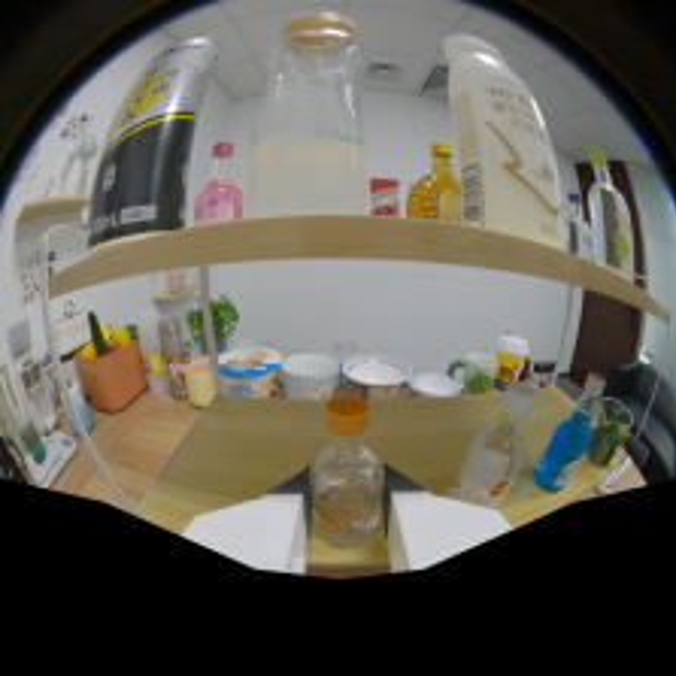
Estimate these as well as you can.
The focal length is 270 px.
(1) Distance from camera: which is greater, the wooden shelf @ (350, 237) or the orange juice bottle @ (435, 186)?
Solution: the orange juice bottle
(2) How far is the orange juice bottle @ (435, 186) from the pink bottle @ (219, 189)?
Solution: roughly 16.7 centimetres
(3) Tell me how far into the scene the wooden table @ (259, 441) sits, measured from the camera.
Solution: roughly 22.3 centimetres
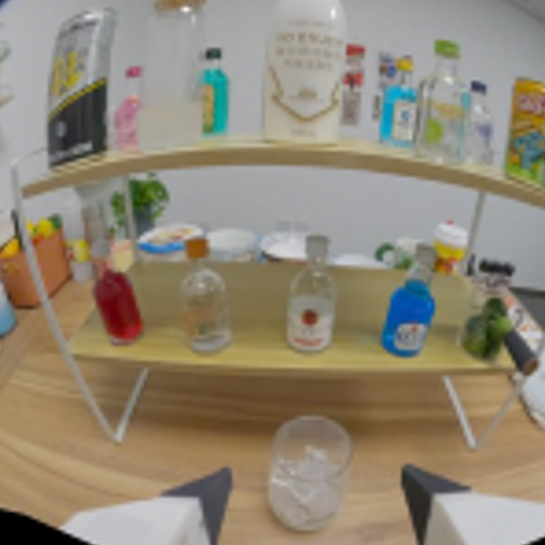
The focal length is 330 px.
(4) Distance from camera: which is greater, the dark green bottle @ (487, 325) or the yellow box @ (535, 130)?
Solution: the dark green bottle
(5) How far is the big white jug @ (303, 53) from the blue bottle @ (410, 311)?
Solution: roughly 20.8 centimetres
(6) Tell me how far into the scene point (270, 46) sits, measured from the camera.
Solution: roughly 16.9 centimetres
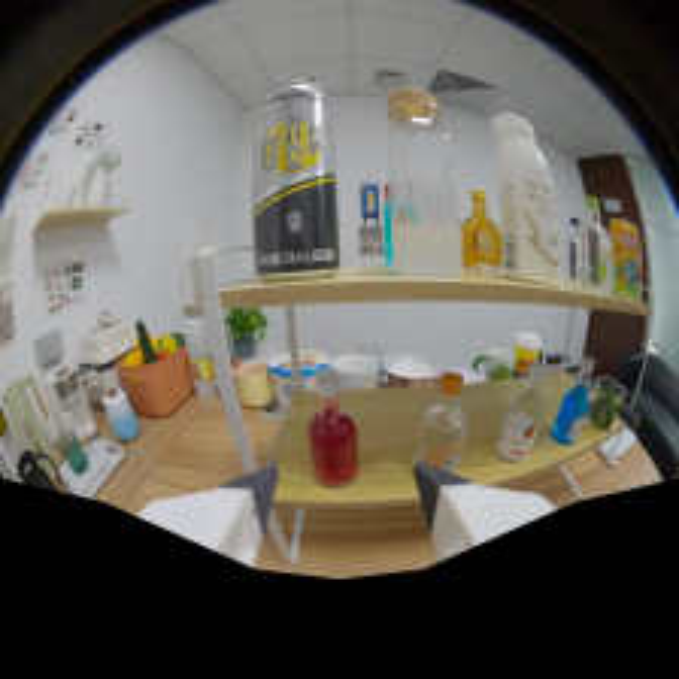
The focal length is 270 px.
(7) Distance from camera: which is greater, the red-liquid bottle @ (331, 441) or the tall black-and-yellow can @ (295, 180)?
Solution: the red-liquid bottle
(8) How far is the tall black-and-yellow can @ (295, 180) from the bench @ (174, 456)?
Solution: roughly 54.1 centimetres
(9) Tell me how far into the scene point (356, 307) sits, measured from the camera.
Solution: roughly 201.4 centimetres
